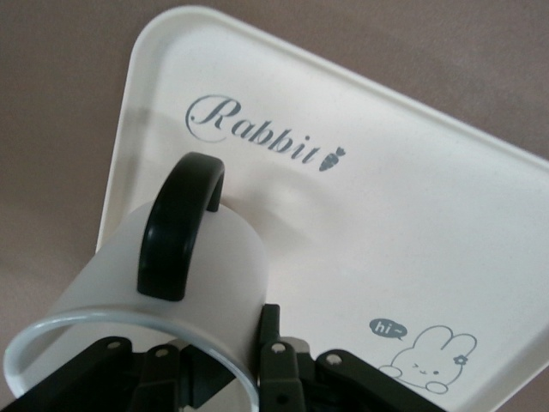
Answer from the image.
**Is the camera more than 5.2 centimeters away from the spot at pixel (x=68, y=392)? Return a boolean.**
true

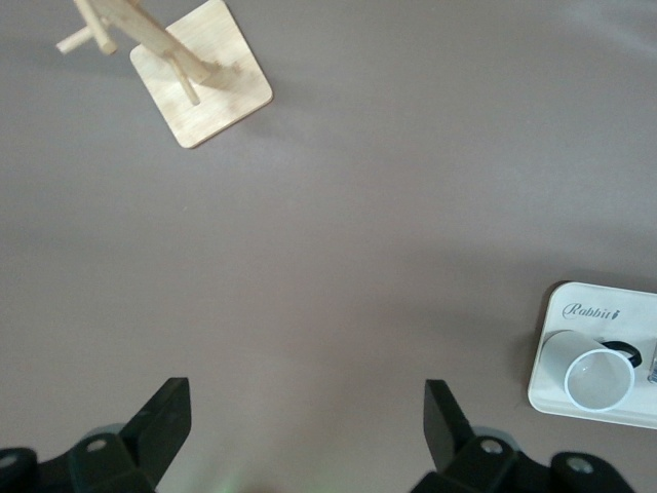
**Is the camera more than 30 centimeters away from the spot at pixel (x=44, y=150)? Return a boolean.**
true

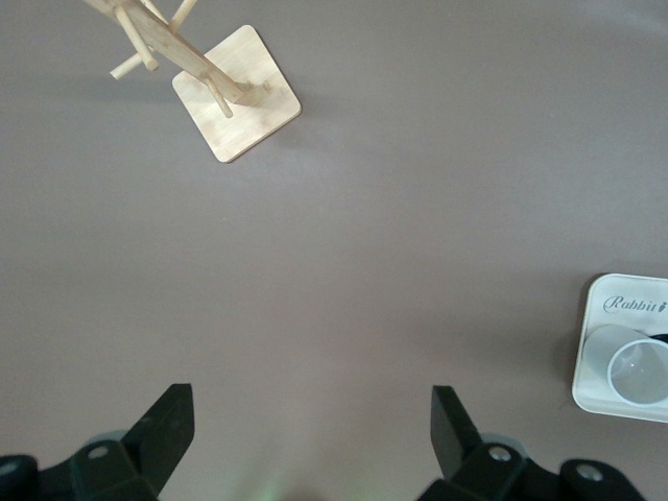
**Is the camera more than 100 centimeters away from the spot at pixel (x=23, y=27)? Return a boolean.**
false

